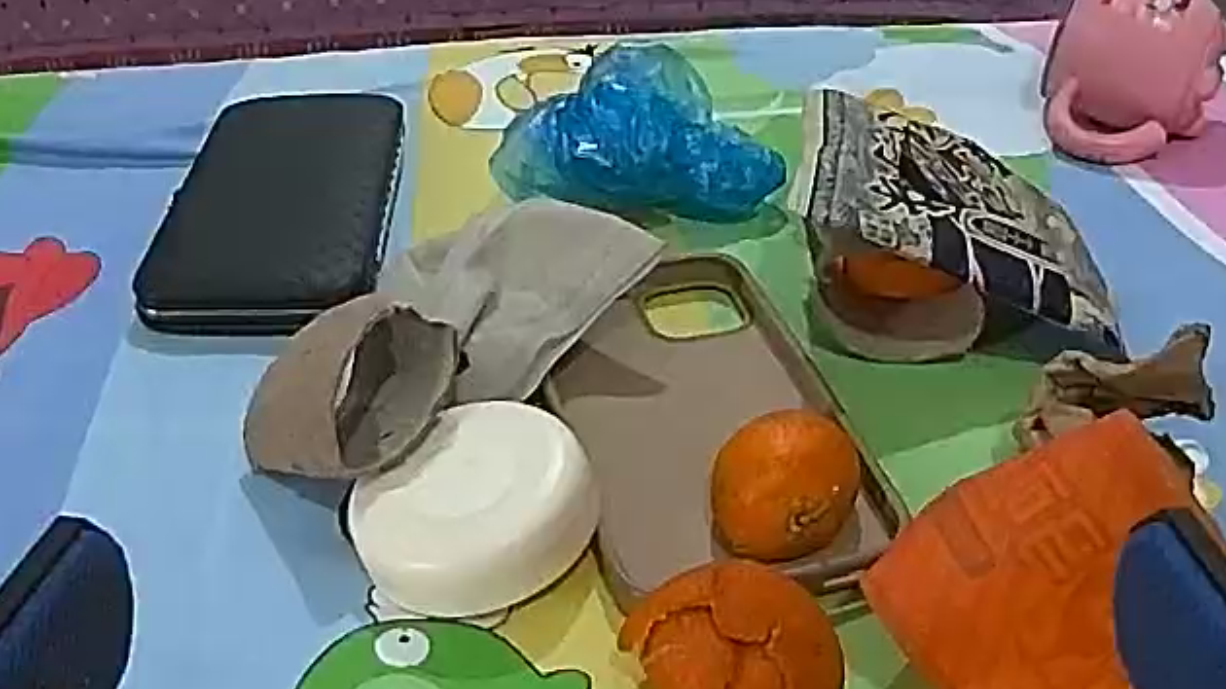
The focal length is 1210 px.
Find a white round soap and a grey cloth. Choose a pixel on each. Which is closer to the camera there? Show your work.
White round soap: pixel (491, 503), depth ~ 27.4 cm
Grey cloth: pixel (522, 275), depth ~ 36.0 cm
Compare the depths: 27.4 < 36.0
Answer: white round soap
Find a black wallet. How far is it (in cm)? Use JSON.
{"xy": [275, 230], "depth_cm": 40.8}
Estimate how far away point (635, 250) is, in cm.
35.6
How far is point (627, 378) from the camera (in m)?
0.352
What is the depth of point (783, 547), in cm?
27.5
